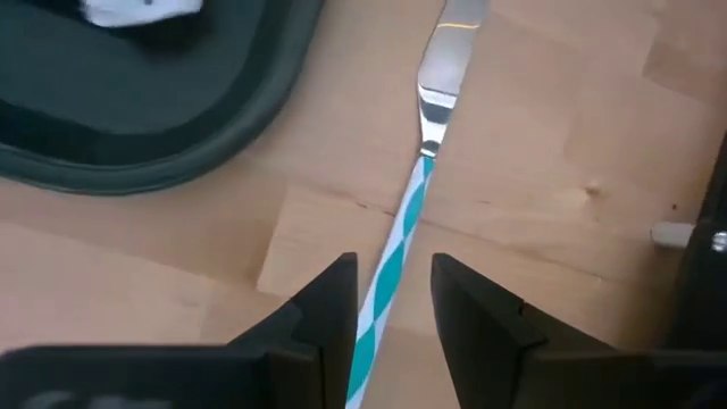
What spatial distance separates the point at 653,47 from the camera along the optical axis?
0.153 metres

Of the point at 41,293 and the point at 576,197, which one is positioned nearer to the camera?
the point at 41,293

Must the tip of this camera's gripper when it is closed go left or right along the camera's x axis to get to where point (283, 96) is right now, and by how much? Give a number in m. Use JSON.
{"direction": "left", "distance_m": 0.036}

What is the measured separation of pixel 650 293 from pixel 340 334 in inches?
6.54

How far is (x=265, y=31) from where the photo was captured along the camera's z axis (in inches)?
4.80

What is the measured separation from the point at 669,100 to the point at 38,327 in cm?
26.3

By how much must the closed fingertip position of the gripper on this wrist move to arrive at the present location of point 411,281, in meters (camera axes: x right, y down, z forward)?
(0.009, 0.012, 0.036)

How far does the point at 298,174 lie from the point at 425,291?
68 mm

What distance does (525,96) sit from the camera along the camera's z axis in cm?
14.7

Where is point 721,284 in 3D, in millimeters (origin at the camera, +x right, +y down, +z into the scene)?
(144, 32, 146)

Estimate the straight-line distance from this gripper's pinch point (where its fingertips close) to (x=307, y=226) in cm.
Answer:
4.5

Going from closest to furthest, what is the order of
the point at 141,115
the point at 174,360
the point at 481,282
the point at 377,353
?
the point at 174,360
the point at 481,282
the point at 141,115
the point at 377,353

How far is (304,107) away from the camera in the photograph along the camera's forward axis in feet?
0.447

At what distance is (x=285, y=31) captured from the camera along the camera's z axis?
0.371 ft

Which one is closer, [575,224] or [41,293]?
[41,293]

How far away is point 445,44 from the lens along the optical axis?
0.141m

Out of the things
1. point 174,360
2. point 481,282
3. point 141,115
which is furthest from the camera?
point 141,115

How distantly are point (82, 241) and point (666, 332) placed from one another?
23.3 centimetres

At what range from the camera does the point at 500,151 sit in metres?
0.147

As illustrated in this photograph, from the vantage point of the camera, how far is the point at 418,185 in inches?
5.65

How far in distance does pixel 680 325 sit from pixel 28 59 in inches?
10.29

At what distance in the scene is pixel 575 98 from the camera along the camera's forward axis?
15.0 centimetres

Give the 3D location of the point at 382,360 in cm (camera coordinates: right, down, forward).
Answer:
(0.8, 6.2, 14.6)

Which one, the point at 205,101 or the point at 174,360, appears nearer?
the point at 174,360

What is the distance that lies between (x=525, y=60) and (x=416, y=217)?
0.076 meters

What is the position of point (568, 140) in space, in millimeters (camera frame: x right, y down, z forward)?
(85, -26, 150)

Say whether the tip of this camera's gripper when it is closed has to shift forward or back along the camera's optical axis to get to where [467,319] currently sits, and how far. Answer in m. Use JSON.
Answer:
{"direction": "back", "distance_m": 0.035}
